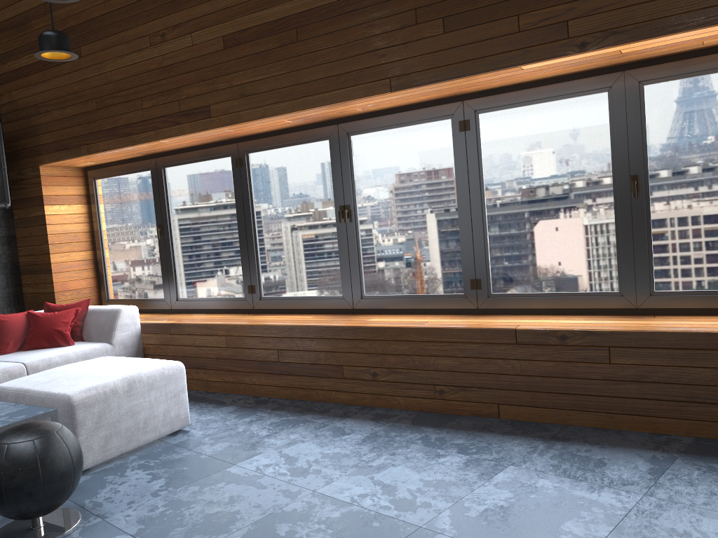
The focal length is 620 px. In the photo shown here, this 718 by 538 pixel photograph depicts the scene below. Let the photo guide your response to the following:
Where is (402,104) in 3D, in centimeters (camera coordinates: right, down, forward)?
(29, -109, 414)

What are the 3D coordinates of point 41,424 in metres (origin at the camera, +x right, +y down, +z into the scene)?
(-1.35, 0.66, 2.64)

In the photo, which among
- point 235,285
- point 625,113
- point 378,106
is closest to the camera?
point 625,113

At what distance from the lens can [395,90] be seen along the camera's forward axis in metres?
3.72

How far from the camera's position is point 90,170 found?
234 inches

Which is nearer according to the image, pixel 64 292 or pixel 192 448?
pixel 192 448

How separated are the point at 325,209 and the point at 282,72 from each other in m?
1.03

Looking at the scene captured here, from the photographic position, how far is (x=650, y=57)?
3365 millimetres

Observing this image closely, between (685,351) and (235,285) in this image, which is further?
(235,285)

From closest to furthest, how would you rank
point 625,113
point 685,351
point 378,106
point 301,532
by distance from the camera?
point 301,532 → point 685,351 → point 625,113 → point 378,106

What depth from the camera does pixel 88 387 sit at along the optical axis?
334 centimetres

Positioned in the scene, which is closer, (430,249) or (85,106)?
(430,249)

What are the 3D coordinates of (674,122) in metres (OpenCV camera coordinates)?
(1.72, -0.79, 3.39)

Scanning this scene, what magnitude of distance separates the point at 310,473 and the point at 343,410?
3.23ft

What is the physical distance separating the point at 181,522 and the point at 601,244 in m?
2.69

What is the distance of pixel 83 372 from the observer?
3647 millimetres

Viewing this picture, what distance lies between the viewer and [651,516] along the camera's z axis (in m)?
2.34

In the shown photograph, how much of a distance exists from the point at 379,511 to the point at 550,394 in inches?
52.1

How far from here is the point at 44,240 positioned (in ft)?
18.6

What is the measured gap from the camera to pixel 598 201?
364cm

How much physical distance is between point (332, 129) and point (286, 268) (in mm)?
1142

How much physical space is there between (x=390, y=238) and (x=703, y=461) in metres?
2.33

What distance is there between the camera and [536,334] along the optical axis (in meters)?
3.43
